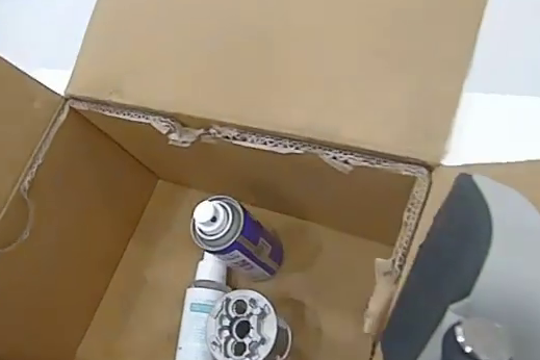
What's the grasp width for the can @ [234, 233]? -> Approximately 4.1 cm.
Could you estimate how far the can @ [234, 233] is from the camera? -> Its depth is about 35.9 cm.
